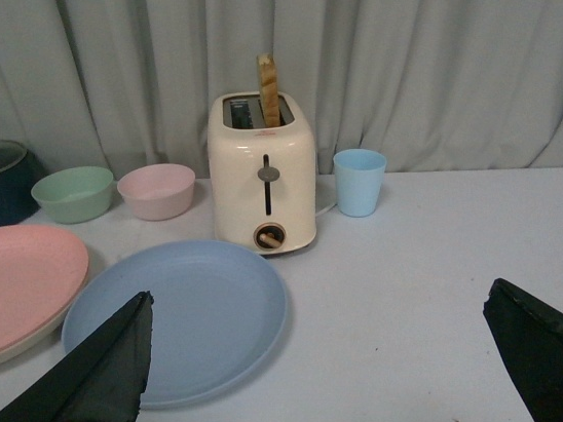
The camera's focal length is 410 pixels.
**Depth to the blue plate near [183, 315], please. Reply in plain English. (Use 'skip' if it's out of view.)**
Looks like 446 mm.

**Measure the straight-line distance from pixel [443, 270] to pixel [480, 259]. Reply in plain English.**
They're about 59 mm apart.

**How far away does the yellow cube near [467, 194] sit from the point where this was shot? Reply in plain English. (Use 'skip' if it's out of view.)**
skip

